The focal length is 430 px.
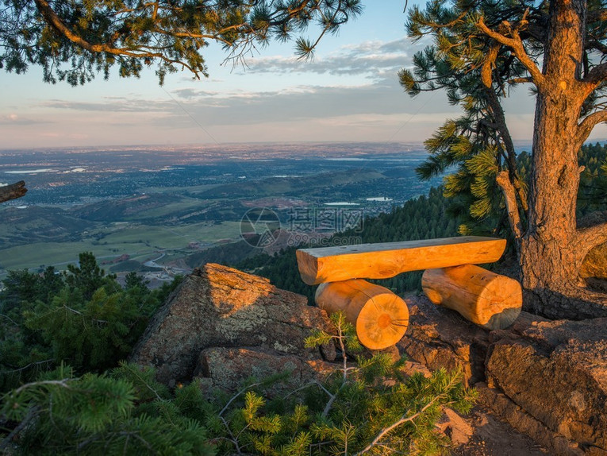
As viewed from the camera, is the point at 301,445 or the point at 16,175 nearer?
the point at 301,445

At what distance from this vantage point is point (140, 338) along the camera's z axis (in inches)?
169

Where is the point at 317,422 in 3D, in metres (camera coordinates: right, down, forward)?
(0.09, 1.17, 2.57)

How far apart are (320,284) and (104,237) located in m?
73.8

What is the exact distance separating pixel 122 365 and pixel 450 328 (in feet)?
13.2

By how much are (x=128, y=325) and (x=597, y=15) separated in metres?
7.27

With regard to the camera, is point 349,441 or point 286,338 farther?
point 286,338

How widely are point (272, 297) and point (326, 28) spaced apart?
4.06 meters

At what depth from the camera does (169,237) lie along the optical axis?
68250 mm

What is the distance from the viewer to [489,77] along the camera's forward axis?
604cm

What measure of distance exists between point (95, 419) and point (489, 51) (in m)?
6.35

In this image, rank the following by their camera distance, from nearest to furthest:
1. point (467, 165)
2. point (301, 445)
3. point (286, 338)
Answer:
point (301, 445) < point (286, 338) < point (467, 165)

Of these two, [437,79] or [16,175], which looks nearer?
[437,79]

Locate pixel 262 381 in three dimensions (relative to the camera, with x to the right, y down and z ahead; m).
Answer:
(-0.30, 1.11, 3.06)

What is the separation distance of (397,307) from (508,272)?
9.05 ft

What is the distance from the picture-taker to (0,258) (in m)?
61.1

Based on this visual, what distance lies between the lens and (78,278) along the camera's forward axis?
11.1m

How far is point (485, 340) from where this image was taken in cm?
490

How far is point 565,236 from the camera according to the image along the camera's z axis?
18.5 feet

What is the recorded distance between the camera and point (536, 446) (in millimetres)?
3638

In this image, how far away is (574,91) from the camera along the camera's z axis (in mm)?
5518

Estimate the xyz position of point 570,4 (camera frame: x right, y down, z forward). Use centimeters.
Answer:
(336, -282, 538)

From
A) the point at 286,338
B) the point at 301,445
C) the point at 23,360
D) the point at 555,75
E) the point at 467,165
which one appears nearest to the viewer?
the point at 301,445
